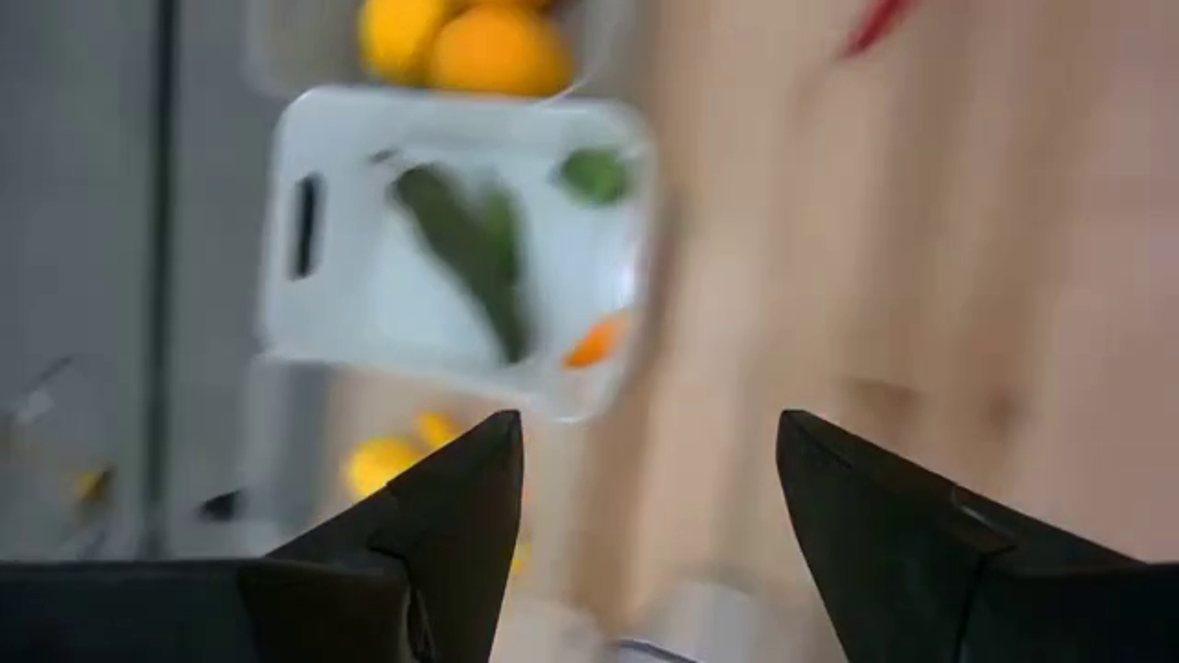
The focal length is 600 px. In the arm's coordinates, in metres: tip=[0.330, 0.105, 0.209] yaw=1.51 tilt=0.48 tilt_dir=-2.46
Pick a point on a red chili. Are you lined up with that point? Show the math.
Red chili: pixel (866, 35)
Spot straight below the gripper: (754, 370)
Offset right in the picture ≈ 0.056 m
Offset up in the picture ≈ 0.164 m
Picture right, in the arm's axes = (cos(yaw), sin(yaw)) = (cos(1.51), sin(1.51)) = (0.061, 0.998)
Picture up, in the arm's axes = (-sin(yaw), cos(yaw)) = (-0.998, 0.061)
Move = offset right × picture right + offset up × picture up = 0.056 × (0.061, 0.998) + 0.164 × (-0.998, 0.061) = (-0.160, 0.066) m
Goal = tip + move = (0.330, 0.105) + (-0.160, 0.066) = (0.170, 0.171) m
Distance to move = √((-0.160)² + 0.066²) = 0.173 m
Lined up (within 0.02 m)? 0.173 ≥ 0.02, so no
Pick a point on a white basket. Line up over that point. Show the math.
White basket: pixel (378, 312)
Spot straight below the gripper: (754, 370)
Offset right in the picture ≈ -0.230 m
Offset up in the picture ≈ 0.035 m
Picture right, in the arm's axes = (cos(yaw), sin(yaw)) = (cos(1.51), sin(1.51)) = (0.061, 0.998)
Picture up, in the arm's axes = (-sin(yaw), cos(yaw)) = (-0.998, 0.061)
Move = offset right × picture right + offset up × picture up = -0.230 × (0.061, 0.998) + 0.035 × (-0.998, 0.061) = (-0.049, -0.227) m
Goal = tip + move = (0.330, 0.105) + (-0.049, -0.227) = (0.281, -0.122) m
Distance to move = √((-0.049)² + (-0.227)²) = 0.232 m
Lined up to begin with (within 0.02 m)? 0.232 ≥ 0.02, so no
